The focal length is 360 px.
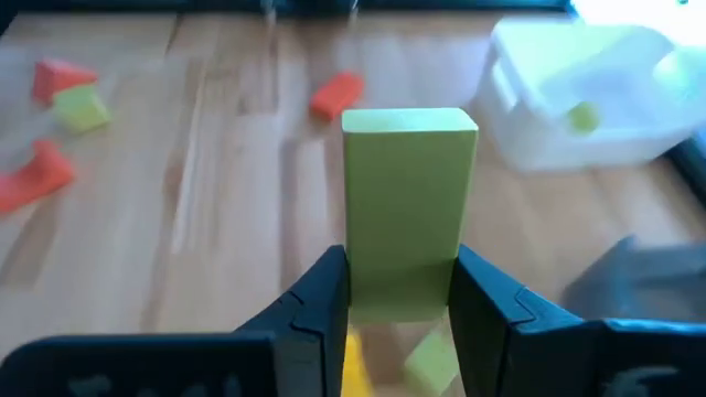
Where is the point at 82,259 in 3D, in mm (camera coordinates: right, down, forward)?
(-223, 48, 284)

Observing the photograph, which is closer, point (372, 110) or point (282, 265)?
point (372, 110)

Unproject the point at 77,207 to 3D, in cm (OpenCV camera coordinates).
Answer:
(-24.5, 0.7, 30.8)

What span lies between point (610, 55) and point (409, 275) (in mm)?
461

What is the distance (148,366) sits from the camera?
3.5 centimetres

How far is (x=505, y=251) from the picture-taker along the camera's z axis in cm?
31.4

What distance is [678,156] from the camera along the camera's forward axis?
373 mm

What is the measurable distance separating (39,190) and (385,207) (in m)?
0.359

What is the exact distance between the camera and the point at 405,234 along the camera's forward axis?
89 millimetres

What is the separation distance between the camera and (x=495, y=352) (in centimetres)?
6.9

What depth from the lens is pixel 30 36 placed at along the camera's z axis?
42.0cm

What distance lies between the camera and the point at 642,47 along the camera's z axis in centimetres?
39.4

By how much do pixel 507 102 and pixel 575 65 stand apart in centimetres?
15.3

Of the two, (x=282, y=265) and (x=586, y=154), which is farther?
(x=586, y=154)

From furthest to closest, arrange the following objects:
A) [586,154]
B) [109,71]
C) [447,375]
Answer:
[109,71], [586,154], [447,375]

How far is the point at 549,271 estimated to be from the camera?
0.308 m

